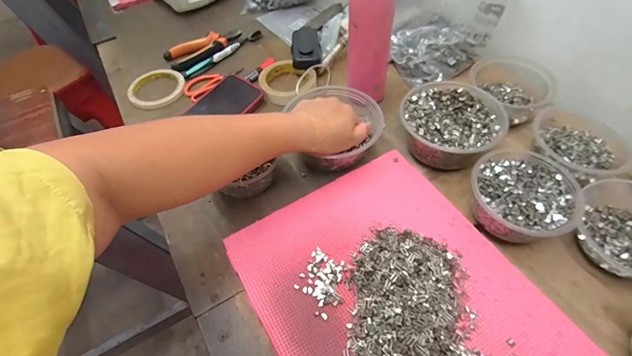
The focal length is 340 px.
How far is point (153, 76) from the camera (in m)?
0.606
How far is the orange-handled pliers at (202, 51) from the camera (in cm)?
66.5
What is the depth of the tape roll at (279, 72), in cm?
59.3
